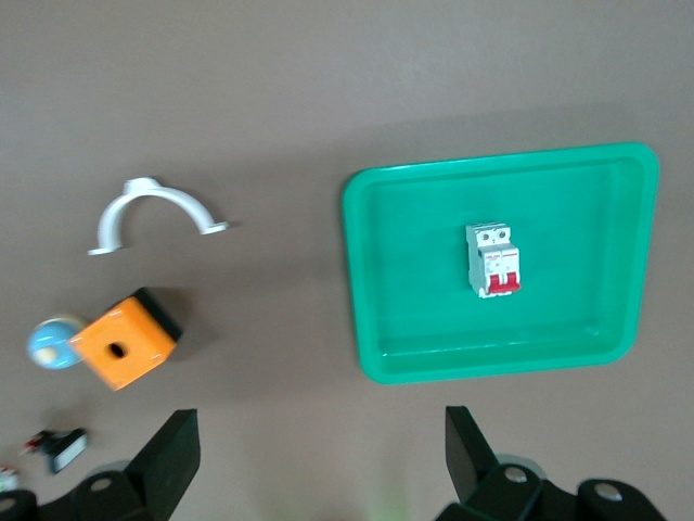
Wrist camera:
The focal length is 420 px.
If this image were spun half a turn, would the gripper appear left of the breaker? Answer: no
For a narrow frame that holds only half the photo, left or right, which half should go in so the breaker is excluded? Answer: left
